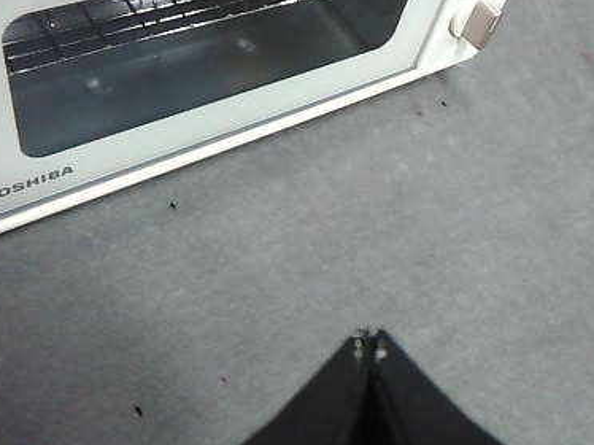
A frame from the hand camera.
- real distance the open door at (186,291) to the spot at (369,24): Not in this picture.
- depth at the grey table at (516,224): 47 centimeters.
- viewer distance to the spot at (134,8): 42 centimeters.
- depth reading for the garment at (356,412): Not found.
